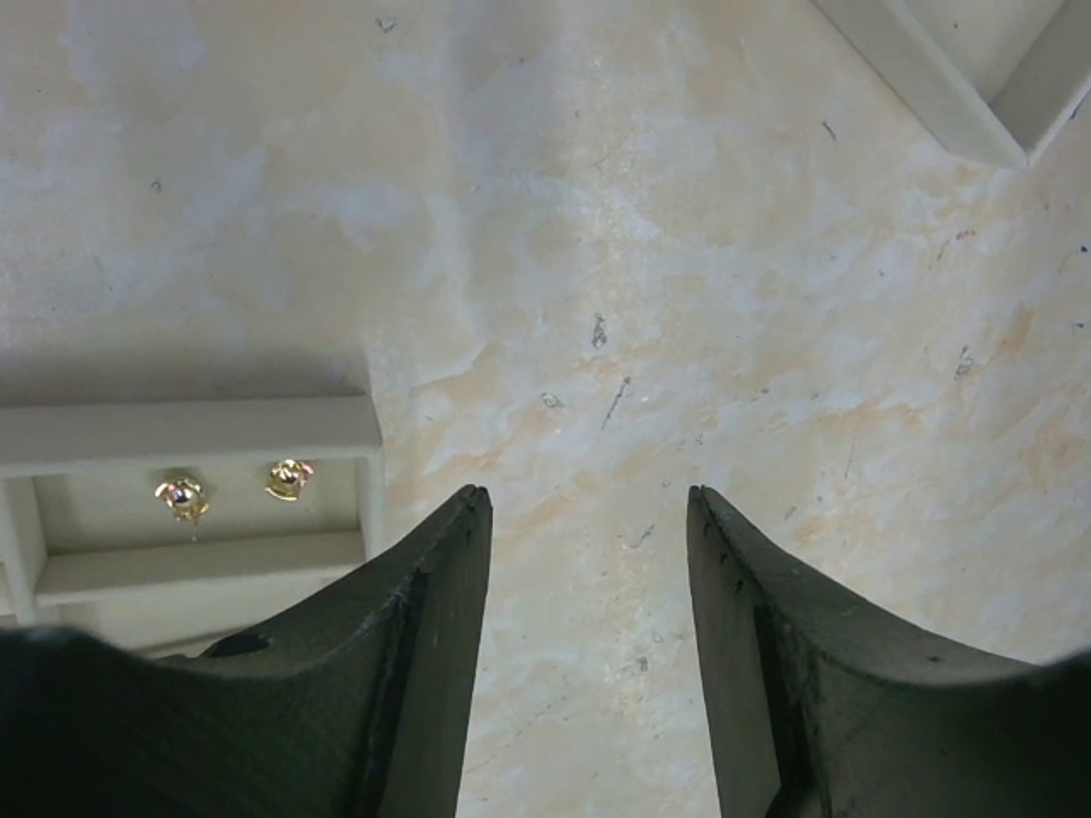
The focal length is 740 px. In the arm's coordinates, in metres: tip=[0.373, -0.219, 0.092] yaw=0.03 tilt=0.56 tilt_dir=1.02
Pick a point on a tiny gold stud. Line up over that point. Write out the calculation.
Tiny gold stud: at (285, 484)
Where the gripper would land: (501, 375)
Error right in the picture ~ -0.064 m
Error up in the picture ~ -0.022 m
Picture right, in the arm's axes = (cos(yaw), sin(yaw)) = (cos(0.03), sin(0.03)) = (1.000, 0.030)
Picture up, in the arm's axes = (-sin(yaw), cos(yaw)) = (-0.030, 1.000)
Move = error right * picture right + error up * picture up = -0.064 * (1.000, 0.030) + (-0.022) * (-0.030, 1.000) = (-0.063, -0.024) m
Goal = tip + move = (0.373, -0.219) + (-0.063, -0.024) = (0.310, -0.243) m
Length of the move = sqrt((-0.063)**2 + (-0.024)**2) = 0.067 m
Lined up to begin with (within 0.02 m)? 0.067 >= 0.02, so no
